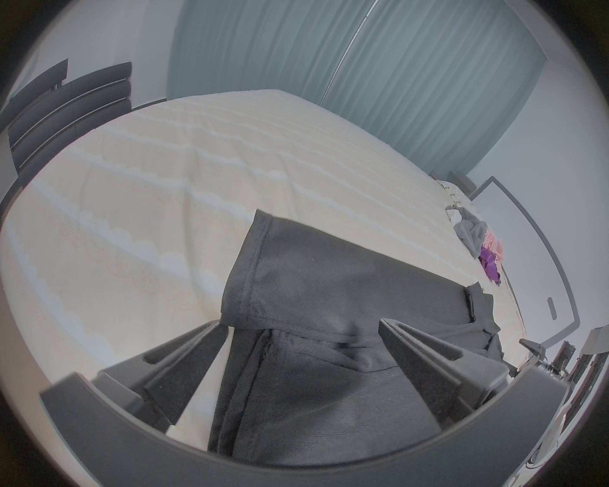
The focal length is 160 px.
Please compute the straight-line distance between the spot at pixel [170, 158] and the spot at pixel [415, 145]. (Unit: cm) 185.8cm
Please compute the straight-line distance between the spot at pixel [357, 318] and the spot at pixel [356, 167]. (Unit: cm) 35.6cm
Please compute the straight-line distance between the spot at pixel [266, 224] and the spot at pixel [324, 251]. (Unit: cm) 6.0cm
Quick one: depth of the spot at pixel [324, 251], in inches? 6.1in
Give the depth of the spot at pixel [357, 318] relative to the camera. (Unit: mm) 126mm
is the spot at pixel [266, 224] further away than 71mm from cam Yes
